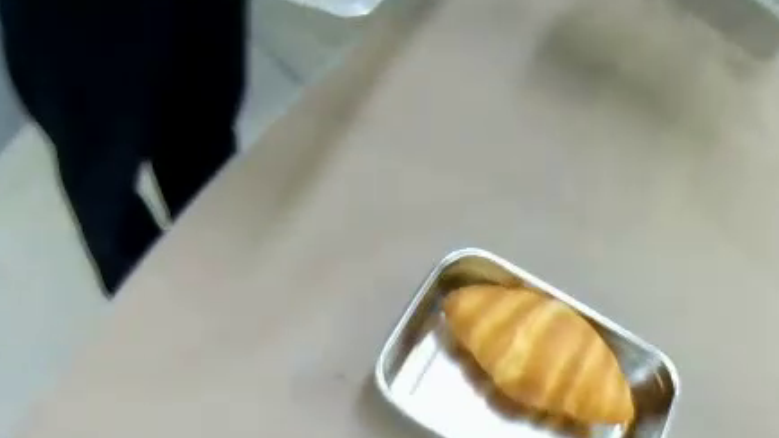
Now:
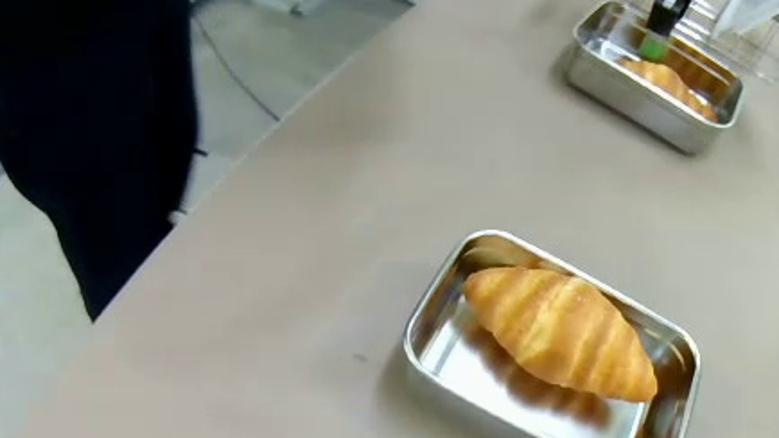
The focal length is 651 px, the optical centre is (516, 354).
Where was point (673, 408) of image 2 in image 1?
[651, 428]
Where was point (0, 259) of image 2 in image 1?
[16, 220]
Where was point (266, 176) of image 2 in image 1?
[255, 183]
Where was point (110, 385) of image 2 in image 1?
[102, 399]
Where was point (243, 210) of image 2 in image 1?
[231, 220]
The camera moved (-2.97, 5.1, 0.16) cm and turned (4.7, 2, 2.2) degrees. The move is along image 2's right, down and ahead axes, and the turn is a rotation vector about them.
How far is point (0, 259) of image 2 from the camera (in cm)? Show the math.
In image 1: (16, 220)
Lens distortion: too large to triangulate
Estimated depth ≈ 124.0 cm
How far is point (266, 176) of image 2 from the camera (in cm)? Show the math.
In image 1: (255, 183)
Lens distortion: too large to triangulate
Estimated depth ≈ 46.9 cm
